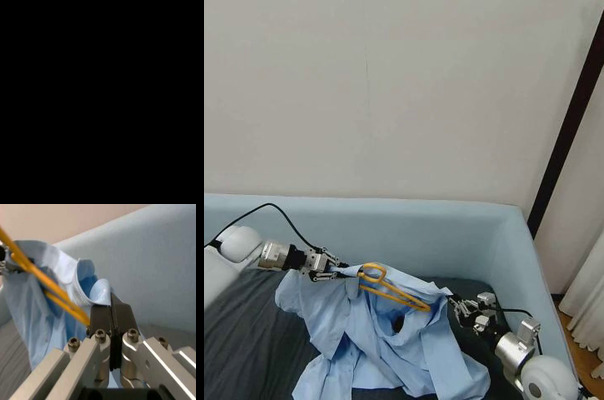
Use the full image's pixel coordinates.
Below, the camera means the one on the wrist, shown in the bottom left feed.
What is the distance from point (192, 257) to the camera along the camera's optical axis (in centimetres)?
45.1

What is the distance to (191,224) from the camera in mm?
426

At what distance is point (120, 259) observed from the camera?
59.9cm

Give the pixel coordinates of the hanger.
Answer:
(35,275)

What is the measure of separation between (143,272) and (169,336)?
0.725 feet

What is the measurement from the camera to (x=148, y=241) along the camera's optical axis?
512 millimetres

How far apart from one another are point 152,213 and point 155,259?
0.407ft

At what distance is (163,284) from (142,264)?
0.340 ft

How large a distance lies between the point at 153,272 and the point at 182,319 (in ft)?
0.604

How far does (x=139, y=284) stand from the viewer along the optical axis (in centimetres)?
58.8

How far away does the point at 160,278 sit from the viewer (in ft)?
1.741

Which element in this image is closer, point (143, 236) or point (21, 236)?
point (143, 236)

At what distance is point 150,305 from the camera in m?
0.593

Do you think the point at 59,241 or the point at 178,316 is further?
the point at 59,241

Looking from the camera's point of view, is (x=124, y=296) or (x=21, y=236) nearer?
(x=124, y=296)

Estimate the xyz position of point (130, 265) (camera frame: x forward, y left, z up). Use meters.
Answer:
(0.586, -0.141, 0.122)

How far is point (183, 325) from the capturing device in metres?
0.543

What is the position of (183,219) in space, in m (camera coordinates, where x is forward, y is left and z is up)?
(0.431, -0.278, 0.200)
